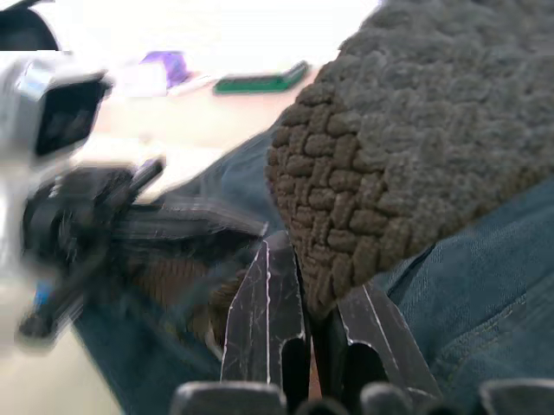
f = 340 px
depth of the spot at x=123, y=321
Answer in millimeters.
About 192 millimeters from the camera.
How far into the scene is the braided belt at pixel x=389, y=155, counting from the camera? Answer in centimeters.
Somewhere near 6 centimeters.
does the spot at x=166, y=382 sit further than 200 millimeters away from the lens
no
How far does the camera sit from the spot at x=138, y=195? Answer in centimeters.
It's about 17 centimeters away.
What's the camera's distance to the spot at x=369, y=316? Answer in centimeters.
6 centimeters or so.
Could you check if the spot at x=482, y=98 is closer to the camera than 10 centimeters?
yes
